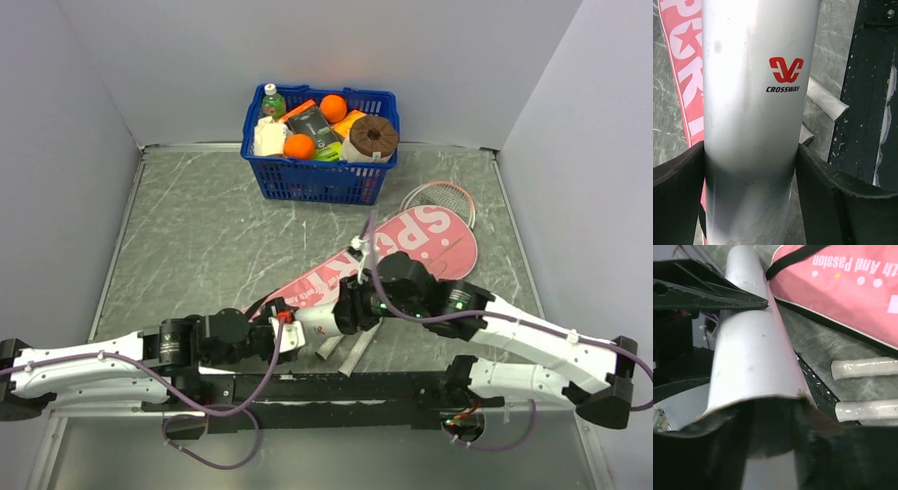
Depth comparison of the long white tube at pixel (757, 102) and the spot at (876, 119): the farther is the spot at (876, 119).
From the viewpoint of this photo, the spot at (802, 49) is 0.098m away.
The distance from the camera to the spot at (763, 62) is 0.092m.
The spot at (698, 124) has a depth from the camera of 0.358m.
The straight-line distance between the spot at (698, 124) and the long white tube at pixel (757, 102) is 0.293m.
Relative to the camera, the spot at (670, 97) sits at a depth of 0.416m.
